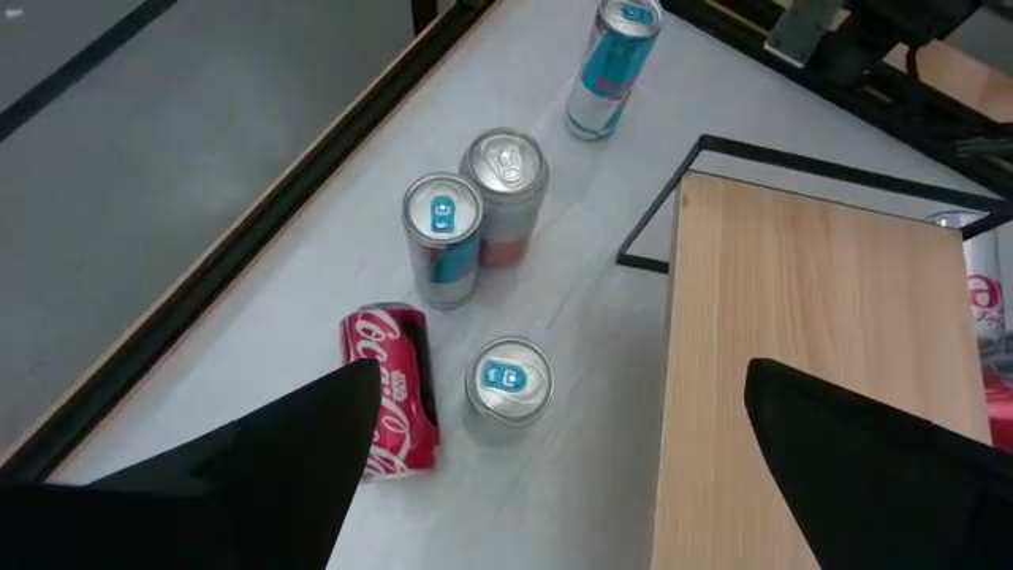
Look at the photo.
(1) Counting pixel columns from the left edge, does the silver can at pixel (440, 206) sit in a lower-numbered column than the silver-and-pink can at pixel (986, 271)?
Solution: yes
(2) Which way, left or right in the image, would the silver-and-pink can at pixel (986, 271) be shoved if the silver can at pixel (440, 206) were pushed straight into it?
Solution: right
